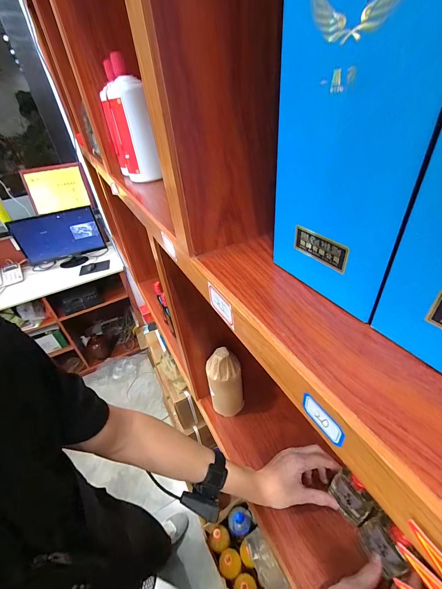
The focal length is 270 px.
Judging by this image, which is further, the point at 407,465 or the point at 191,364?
the point at 191,364

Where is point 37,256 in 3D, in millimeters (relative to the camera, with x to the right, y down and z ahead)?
(-1486, -300, 2165)

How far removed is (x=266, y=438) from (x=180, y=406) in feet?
1.828

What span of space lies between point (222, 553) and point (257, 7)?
1.474 m

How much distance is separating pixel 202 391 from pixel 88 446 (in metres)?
0.338

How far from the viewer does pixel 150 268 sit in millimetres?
1136

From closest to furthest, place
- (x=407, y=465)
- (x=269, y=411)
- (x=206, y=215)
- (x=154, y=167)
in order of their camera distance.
(x=407, y=465), (x=206, y=215), (x=269, y=411), (x=154, y=167)

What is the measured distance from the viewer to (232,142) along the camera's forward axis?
0.736 ft

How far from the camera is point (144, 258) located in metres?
1.097

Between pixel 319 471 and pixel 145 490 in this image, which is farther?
pixel 145 490

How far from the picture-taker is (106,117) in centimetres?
61.0

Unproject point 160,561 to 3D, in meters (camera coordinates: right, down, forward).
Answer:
(-0.275, 1.221, 1.158)

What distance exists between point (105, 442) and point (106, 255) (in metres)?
2.185

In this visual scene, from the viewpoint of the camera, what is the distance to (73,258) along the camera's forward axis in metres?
2.232

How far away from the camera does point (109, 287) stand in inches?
78.12

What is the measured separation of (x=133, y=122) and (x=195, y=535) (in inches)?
64.87

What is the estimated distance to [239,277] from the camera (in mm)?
221

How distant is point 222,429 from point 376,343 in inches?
22.37

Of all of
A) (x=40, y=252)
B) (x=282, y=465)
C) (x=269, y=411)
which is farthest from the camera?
(x=40, y=252)

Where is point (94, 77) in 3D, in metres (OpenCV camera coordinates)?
(-0.306, -0.523, 0.667)

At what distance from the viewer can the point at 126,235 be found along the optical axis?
1.012m

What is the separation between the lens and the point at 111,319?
2690mm

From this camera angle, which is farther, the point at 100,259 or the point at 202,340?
the point at 100,259
